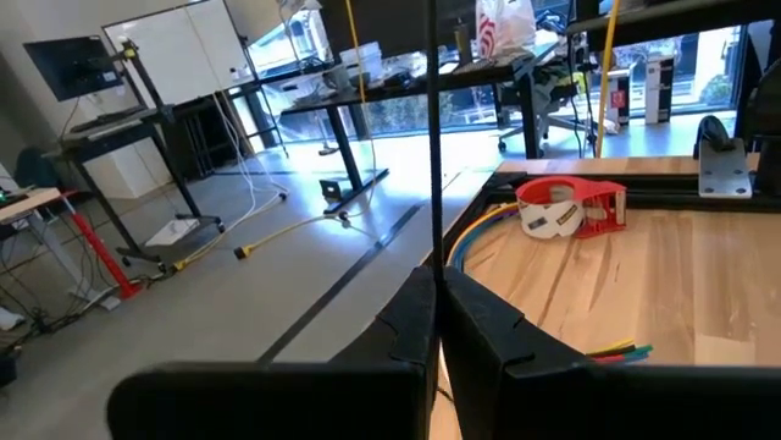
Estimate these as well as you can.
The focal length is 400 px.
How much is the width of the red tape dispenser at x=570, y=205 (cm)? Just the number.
8.0
